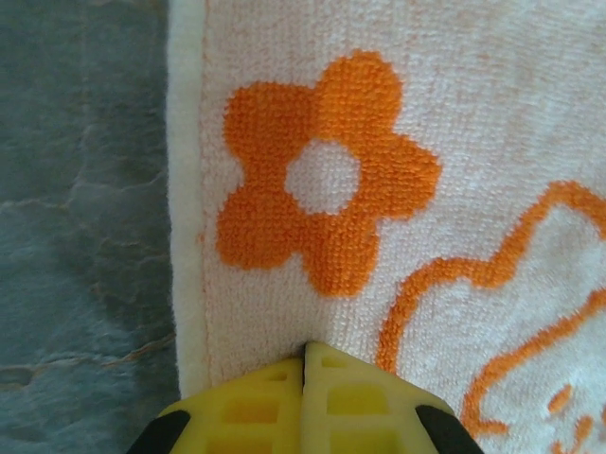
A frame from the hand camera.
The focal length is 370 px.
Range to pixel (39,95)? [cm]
6.6 centimetres
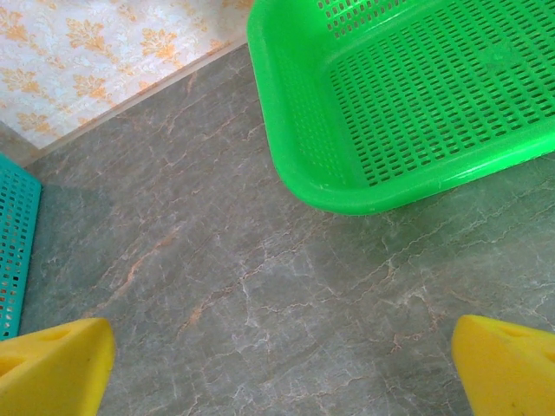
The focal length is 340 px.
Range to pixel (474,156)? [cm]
17.7 centimetres
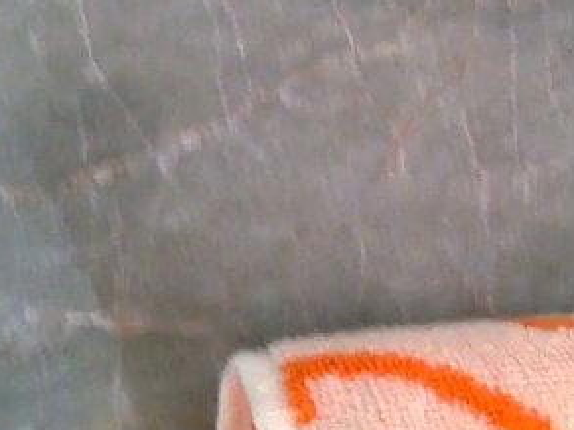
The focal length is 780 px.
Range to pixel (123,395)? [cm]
13.6 centimetres
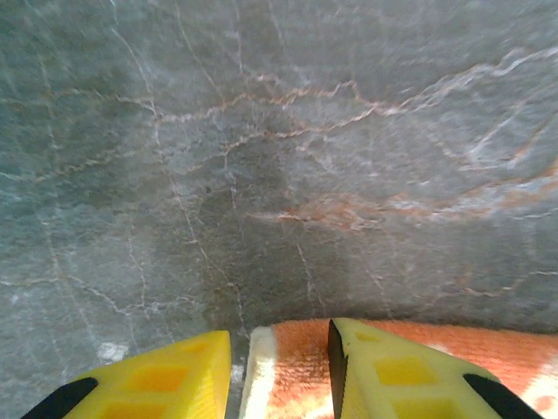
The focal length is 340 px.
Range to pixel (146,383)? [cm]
7.1 centimetres
